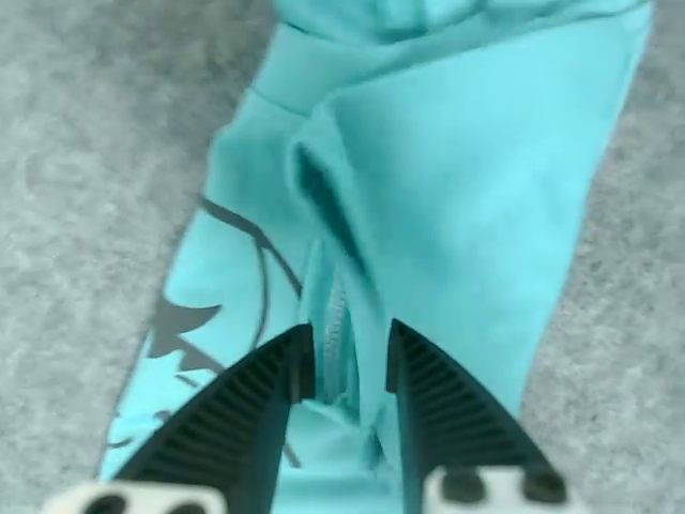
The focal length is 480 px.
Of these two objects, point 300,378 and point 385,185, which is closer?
point 300,378

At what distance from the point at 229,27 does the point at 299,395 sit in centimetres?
11.1

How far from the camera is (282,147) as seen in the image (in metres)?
0.144

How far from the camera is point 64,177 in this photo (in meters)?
0.166

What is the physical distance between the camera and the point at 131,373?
187 mm

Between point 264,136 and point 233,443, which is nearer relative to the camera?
point 233,443

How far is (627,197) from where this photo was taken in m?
0.158

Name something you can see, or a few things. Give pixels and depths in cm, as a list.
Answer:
- teal shirt [482, 183]: 14.3 cm

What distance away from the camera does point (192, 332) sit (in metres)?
0.179

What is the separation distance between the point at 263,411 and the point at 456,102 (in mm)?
97

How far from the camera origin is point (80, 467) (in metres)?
0.202

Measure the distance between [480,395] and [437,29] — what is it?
100 millimetres

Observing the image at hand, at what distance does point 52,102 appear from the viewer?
0.521 ft

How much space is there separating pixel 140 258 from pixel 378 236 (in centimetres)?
8.6

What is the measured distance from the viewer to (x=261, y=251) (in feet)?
0.550

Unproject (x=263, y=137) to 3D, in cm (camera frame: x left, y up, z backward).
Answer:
(2.4, 3.7, -14.9)

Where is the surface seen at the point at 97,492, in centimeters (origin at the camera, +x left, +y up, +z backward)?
(3.6, -3.4, -7.1)

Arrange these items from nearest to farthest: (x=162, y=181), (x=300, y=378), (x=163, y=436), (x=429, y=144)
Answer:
(x=163, y=436) < (x=300, y=378) < (x=429, y=144) < (x=162, y=181)
